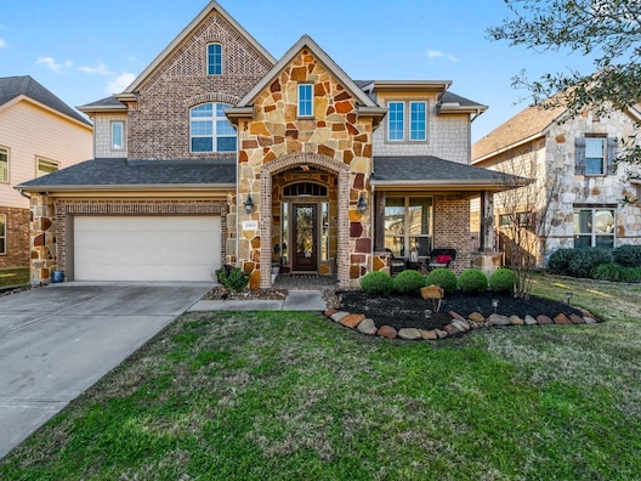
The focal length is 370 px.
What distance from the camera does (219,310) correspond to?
737 cm

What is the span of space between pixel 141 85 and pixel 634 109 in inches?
684

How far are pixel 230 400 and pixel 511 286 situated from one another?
6.99 meters

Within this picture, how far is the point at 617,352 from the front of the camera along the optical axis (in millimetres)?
5286

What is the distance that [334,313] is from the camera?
6.83 meters

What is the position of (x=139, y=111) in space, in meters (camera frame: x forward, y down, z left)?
(11.91, -4.34, 6.11)

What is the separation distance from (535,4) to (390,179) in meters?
6.32

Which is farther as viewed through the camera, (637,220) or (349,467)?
(637,220)

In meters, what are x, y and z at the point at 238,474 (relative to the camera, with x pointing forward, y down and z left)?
(2.67, 1.73, 0.61)

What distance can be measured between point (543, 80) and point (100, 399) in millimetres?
6018

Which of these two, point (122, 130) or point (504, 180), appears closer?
point (504, 180)

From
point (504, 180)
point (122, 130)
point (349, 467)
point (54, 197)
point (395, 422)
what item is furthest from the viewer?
point (122, 130)

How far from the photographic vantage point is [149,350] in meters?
5.08

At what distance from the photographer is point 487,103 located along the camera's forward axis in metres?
12.9

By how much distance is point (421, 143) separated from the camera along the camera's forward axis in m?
13.0

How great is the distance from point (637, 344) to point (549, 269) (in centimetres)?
955

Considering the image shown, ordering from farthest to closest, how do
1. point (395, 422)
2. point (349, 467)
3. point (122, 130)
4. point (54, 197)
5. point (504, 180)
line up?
point (122, 130)
point (54, 197)
point (504, 180)
point (395, 422)
point (349, 467)

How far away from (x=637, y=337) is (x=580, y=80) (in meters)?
4.30

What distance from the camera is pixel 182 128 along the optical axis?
12002 mm

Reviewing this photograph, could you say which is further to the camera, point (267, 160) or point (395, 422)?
point (267, 160)

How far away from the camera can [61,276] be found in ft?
34.3

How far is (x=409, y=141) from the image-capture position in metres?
13.0

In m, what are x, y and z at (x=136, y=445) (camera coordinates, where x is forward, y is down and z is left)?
(2.93, 1.70, 1.53)
